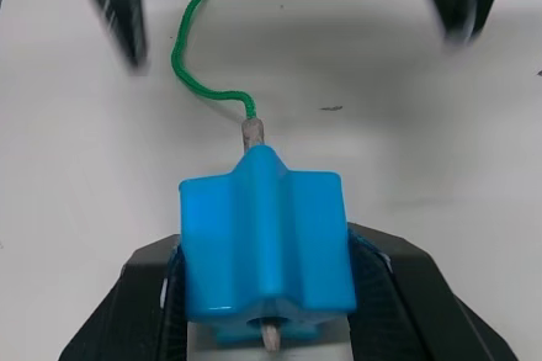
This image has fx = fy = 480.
the sky blue block near (266, 244) grasp width:
1.2 inches
